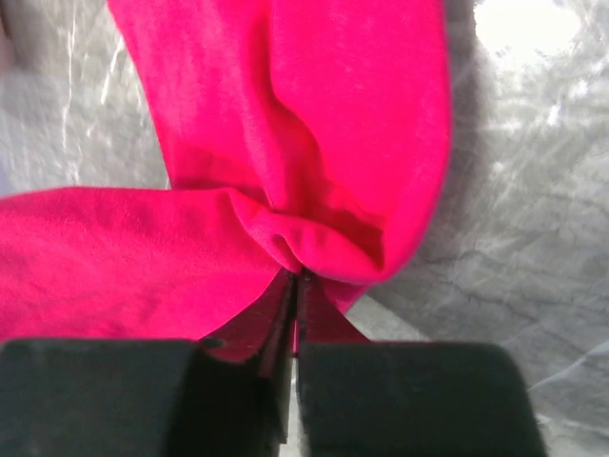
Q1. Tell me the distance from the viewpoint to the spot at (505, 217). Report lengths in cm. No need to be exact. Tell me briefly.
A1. Seen from the camera, the spot at (505, 217) lies at a depth of 11cm.

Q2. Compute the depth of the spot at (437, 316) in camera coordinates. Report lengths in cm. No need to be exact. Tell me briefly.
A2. From where the picture was taken, the spot at (437, 316) is about 13cm away.

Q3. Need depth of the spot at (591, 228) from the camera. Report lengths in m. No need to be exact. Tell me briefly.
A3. The distance from the camera to the spot at (591, 228) is 0.09m.

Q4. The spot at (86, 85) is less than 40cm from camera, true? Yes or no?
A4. Yes

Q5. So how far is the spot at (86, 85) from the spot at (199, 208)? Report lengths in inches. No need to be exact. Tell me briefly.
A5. The real-world distance between the spot at (86, 85) and the spot at (199, 208) is approximately 6in.

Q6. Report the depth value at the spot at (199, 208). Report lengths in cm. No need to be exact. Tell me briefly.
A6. Looking through the camera, the spot at (199, 208) is about 17cm away.

